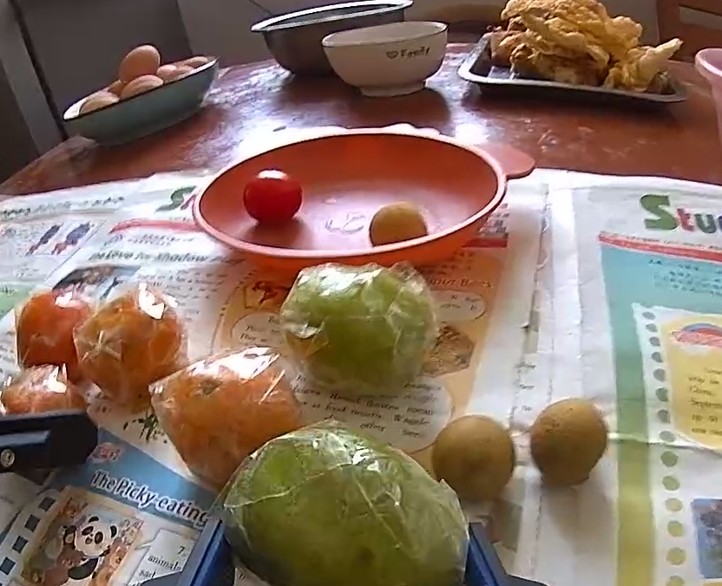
What's the camera's distance to the large wrapped green fruit located at (346, 522)? In meters, please. 0.094 m
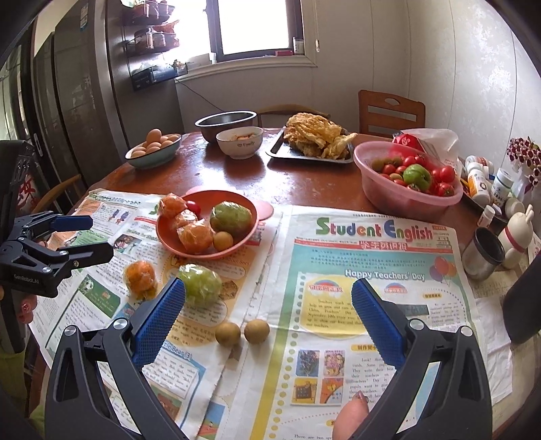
What's the camera's distance to the wrapped green fruit located at (200, 284)? In meters, please. 0.186 m
